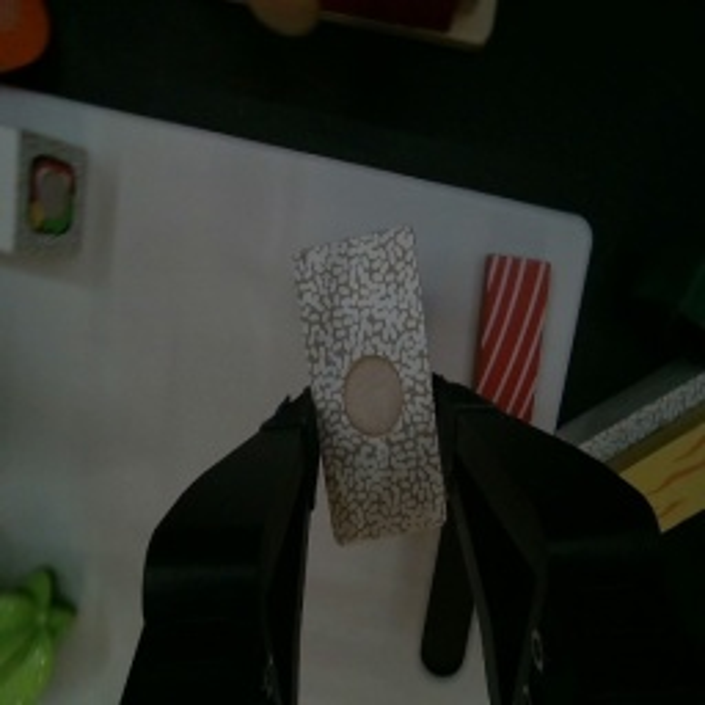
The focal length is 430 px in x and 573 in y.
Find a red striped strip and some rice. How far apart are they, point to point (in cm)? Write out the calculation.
Red striped strip: pixel (516, 320), depth ≈ 18.9 cm
Rice: pixel (367, 386), depth ≈ 12.6 cm
Difference across the image ≈ 7.0 cm
Depth difference = 18.9 − 12.6 = 6.3 cm
Straight-line distance = √(difference across the image² + depth difference²) = √(7.0² + 6.3²) = 9.4 cm
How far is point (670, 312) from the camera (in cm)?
17.3
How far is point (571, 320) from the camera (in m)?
0.19
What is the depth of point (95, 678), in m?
0.24
